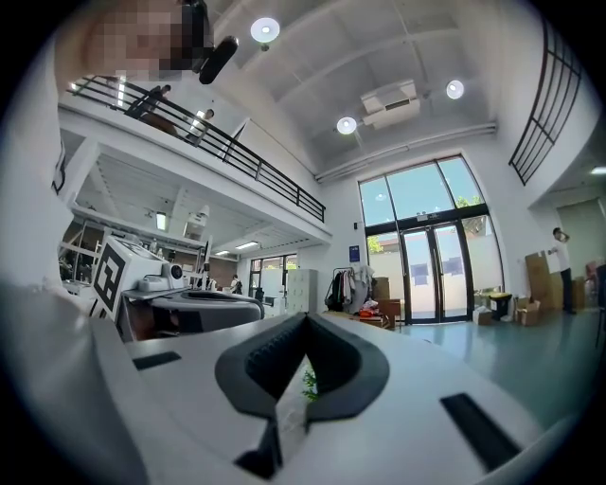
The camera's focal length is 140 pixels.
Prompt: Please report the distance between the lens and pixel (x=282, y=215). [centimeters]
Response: 291.3 centimeters.

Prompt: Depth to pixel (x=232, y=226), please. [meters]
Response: 3.761 meters.

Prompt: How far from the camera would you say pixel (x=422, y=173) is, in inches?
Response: 137.6 inches.

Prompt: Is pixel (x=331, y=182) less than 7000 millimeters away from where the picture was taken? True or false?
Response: True.

